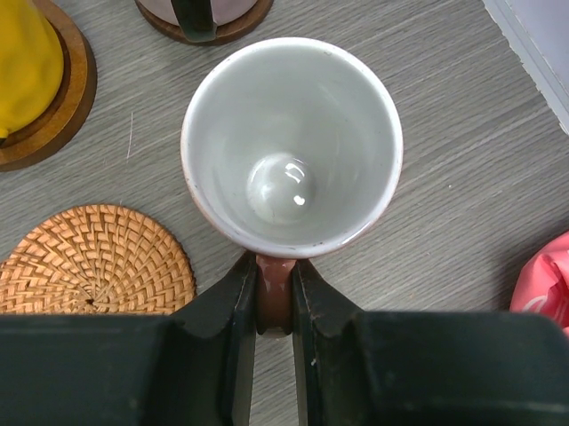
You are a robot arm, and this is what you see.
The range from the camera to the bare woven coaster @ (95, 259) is 18.7 centimeters.
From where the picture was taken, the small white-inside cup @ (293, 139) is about 14.8 centimeters away.
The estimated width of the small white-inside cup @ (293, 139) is 6.7 centimeters.
